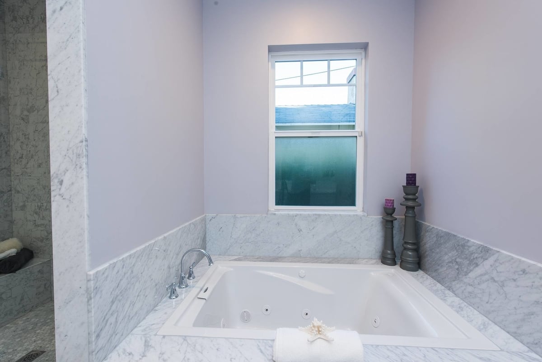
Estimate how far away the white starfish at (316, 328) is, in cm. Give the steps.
Edges: (299, 329), (335, 328)
Physical size: about 14.3 cm
Size in pixels = sqrt((335 - 299)^2 + (329 - 328)^2) = 36 px
Focal length: about 240 px
Distance = focal length * physical size / size in pixels = 240 * 14.3 / 36 = 95.3 cm
